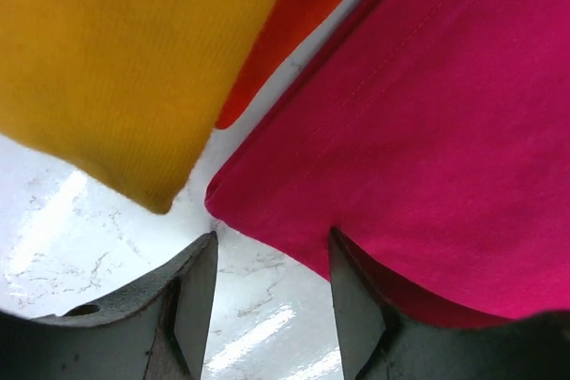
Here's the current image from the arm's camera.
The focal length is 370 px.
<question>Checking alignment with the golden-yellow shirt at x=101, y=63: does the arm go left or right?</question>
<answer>Left for the golden-yellow shirt at x=101, y=63.</answer>
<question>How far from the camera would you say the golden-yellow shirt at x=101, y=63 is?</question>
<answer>Somewhere near 4.1 centimeters.</answer>
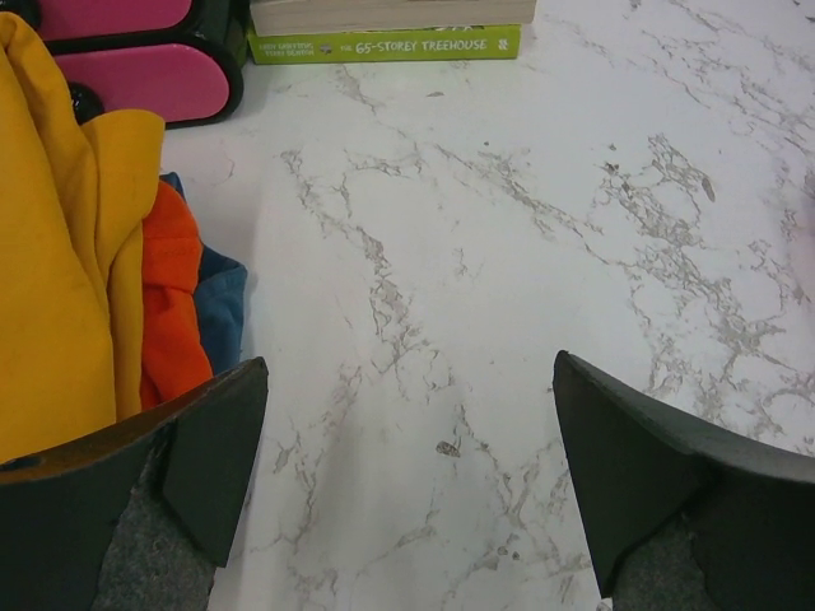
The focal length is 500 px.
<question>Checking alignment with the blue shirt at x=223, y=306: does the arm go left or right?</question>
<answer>Left for the blue shirt at x=223, y=306.</answer>
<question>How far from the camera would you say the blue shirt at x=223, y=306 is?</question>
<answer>Somewhere near 23.3 centimeters.</answer>
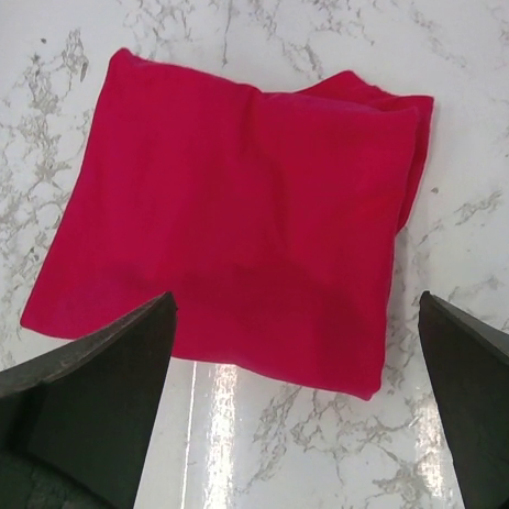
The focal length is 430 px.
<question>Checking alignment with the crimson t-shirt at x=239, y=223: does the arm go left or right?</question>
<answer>Left for the crimson t-shirt at x=239, y=223.</answer>
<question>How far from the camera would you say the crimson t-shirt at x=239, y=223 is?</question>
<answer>Somewhere near 29.9 centimeters.</answer>
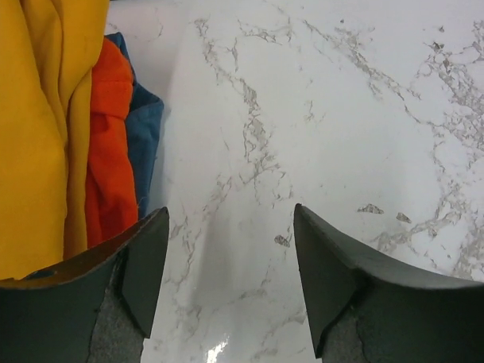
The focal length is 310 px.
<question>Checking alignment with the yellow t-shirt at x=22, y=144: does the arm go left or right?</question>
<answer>Left for the yellow t-shirt at x=22, y=144.</answer>
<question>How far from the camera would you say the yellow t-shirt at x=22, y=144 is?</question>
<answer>Somewhere near 15.1 centimeters.</answer>
